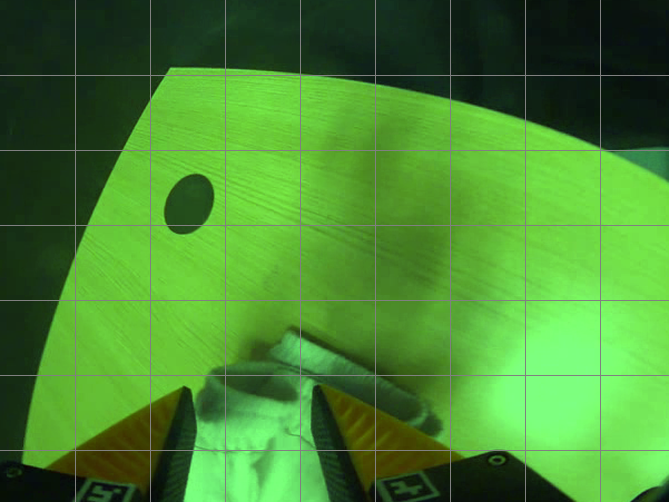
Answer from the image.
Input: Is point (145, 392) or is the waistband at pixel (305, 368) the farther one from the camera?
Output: point (145, 392)
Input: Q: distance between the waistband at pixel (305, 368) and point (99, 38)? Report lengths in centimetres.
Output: roughly 36.6cm
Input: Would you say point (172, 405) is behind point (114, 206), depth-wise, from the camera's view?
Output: no
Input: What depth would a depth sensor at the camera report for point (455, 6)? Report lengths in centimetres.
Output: roughly 36.4cm
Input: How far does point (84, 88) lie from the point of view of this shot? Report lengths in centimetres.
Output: roughly 24.6cm
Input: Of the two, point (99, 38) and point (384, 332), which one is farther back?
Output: point (99, 38)
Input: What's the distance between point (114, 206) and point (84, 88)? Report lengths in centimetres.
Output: roughly 14.3cm
